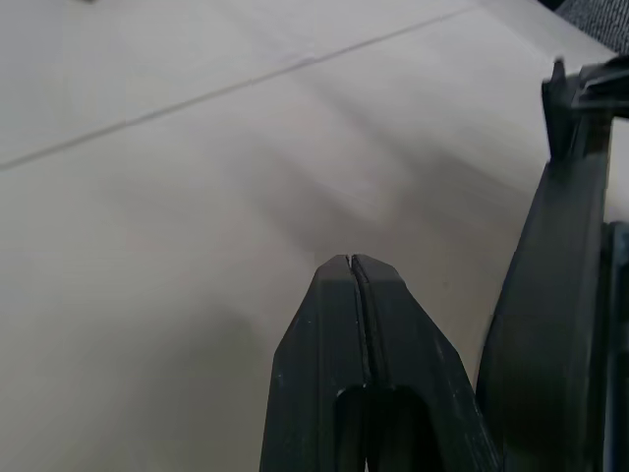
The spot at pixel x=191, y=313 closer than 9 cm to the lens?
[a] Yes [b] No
[b]
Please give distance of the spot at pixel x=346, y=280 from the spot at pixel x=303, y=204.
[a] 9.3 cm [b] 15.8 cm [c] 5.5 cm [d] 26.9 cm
[a]
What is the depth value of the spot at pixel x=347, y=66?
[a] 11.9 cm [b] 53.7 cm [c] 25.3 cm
[c]
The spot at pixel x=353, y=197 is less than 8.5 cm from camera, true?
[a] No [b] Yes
[a]
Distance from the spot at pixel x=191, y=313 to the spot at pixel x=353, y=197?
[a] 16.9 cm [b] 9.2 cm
[b]
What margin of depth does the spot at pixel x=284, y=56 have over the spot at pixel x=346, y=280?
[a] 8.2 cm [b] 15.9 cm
[b]
